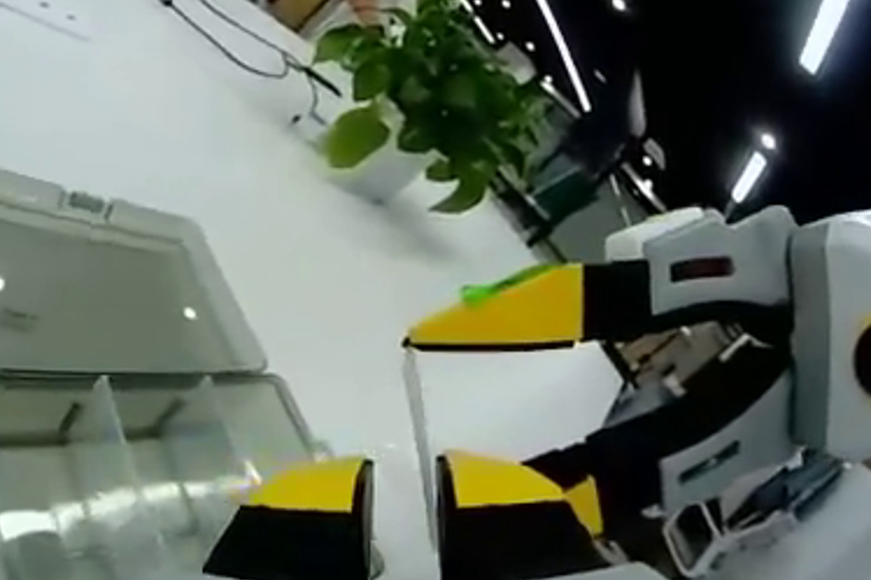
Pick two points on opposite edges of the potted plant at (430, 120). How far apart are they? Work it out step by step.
True span ≈ 29.2 cm
Endpoints: (346, 26), (490, 187)
Span in the image = √((490 − 346)² + (187 − 26)²) = 216 px
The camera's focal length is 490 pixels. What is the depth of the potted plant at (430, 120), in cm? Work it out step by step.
Depth = focal length × true span / span in the image = 490 × 29.2 / 216 = 66.2 cm
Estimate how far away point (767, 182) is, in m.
3.658
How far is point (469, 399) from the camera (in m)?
0.513
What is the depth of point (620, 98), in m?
1.923
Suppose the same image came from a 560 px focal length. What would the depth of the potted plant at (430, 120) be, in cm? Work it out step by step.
Depth = focal length × true span / span in the image = 560 × 29.2 / 216 = 75.7 cm
